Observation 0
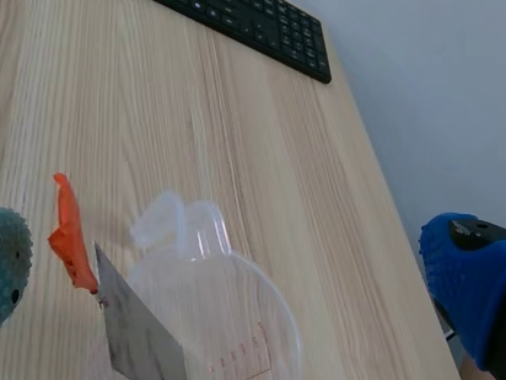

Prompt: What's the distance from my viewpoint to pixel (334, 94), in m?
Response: approx. 0.615 meters

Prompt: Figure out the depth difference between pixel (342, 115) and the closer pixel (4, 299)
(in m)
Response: approx. 0.492 meters

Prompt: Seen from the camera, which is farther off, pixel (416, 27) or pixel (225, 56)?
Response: pixel (416, 27)

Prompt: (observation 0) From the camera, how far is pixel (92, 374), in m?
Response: approx. 0.246 meters

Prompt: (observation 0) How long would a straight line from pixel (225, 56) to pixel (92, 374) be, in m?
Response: approx. 0.364 meters

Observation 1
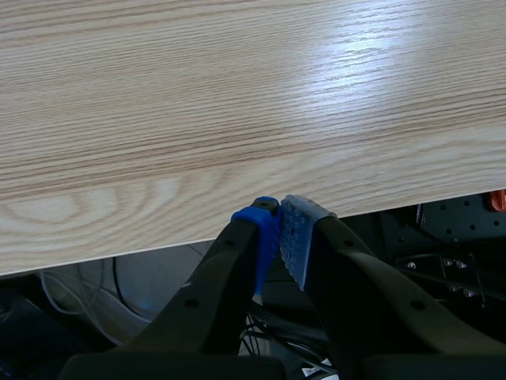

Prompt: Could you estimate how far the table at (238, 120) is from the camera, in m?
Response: approx. 0.164 meters

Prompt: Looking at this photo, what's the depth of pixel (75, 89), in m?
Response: approx. 0.165 meters

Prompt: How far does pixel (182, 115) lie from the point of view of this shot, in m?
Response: approx. 0.164 meters

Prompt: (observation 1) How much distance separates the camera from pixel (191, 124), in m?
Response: approx. 0.163 meters

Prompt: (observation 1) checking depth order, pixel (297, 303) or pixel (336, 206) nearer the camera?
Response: pixel (336, 206)

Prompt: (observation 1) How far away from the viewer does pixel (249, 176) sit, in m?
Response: approx. 0.160 meters

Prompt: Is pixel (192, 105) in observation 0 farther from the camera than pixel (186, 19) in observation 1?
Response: yes

